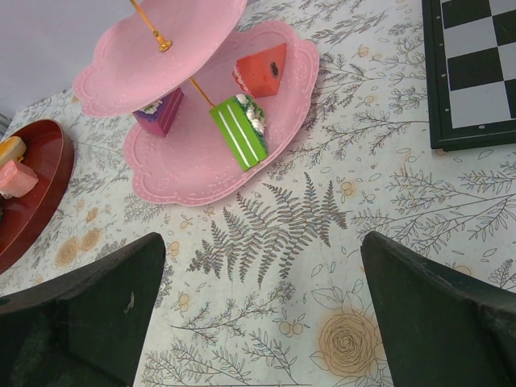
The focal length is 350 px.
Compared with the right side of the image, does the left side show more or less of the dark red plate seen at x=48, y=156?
more
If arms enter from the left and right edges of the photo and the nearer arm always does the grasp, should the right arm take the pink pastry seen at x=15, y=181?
no
